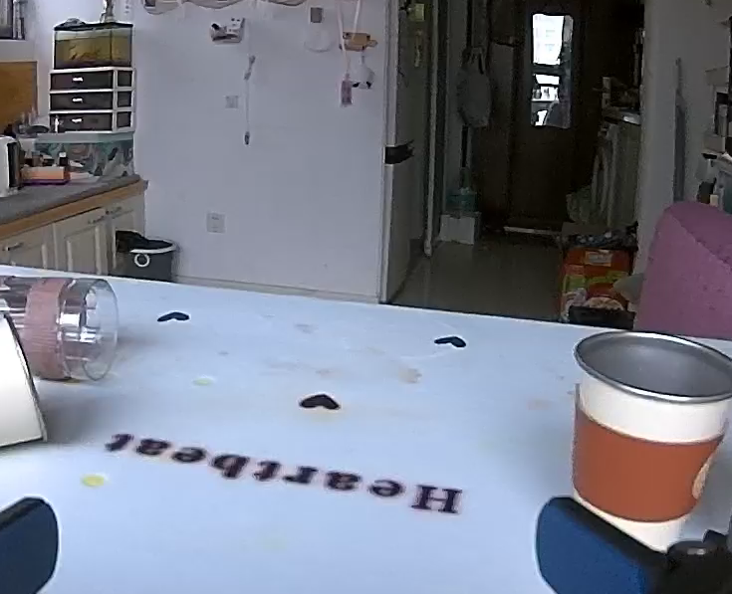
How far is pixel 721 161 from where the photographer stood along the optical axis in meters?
1.54

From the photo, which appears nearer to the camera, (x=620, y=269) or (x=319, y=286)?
(x=620, y=269)

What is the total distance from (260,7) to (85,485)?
8.822 ft

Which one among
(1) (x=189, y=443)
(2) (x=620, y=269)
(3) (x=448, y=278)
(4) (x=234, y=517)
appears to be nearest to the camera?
(4) (x=234, y=517)

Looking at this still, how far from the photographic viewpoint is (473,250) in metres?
4.15

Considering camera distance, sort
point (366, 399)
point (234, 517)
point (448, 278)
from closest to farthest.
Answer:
1. point (234, 517)
2. point (366, 399)
3. point (448, 278)

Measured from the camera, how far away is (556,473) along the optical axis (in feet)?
1.34

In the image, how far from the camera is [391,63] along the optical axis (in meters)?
2.75

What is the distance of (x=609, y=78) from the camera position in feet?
14.10

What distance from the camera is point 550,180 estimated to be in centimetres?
457.0

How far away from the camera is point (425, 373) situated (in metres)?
0.54

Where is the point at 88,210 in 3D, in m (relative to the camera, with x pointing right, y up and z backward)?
(-1.037, 0.331, -2.642)

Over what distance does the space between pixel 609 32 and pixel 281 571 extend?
4.59 meters

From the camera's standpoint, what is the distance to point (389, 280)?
311.8 cm

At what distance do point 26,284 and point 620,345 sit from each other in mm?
389

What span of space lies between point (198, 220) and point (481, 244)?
6.153 ft

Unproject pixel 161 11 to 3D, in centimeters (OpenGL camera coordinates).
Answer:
(-82.2, 118.7, -282.3)

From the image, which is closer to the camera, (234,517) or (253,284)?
(234,517)

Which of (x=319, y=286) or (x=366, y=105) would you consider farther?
(x=319, y=286)

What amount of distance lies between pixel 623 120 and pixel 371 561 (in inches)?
135.69

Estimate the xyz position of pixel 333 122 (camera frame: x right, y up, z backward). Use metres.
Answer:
(-0.121, 0.673, -2.819)

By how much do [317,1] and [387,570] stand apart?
8.839ft

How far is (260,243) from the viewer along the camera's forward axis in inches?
118.67
